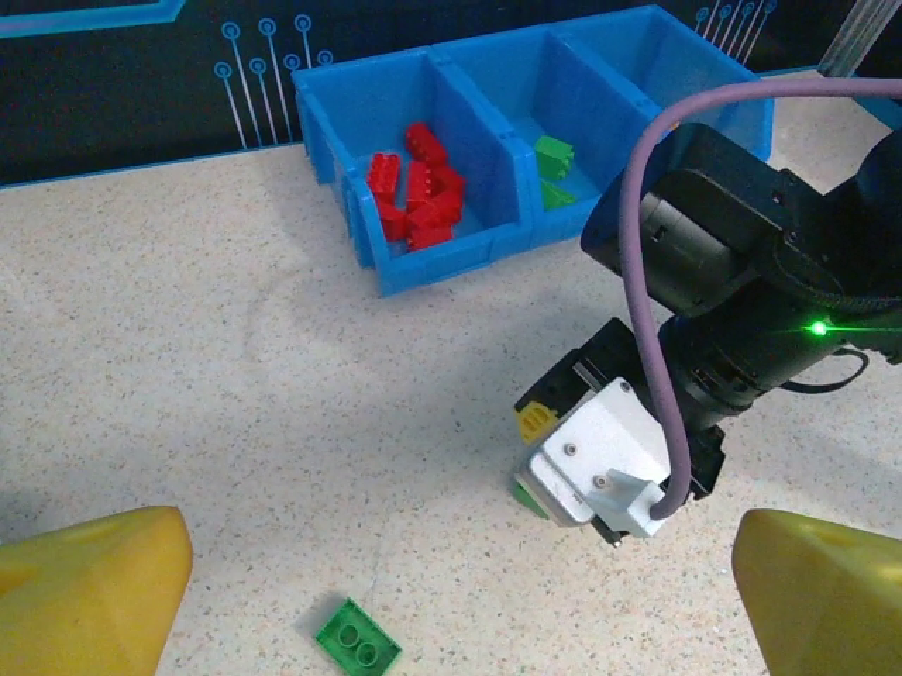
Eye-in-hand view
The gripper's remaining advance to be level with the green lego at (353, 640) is 153 mm.
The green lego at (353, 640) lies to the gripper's left.
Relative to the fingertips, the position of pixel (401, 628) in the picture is lower.
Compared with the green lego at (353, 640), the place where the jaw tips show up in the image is higher.
